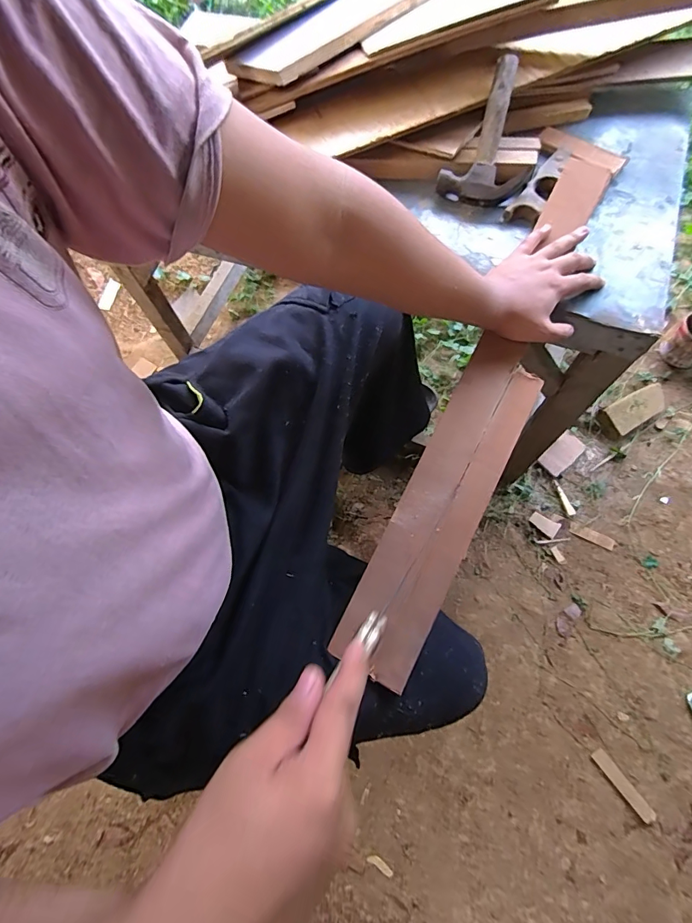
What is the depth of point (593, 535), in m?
1.002
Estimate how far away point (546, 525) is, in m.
1.024
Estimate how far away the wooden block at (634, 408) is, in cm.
108.9
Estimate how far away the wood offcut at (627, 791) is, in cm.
82.3
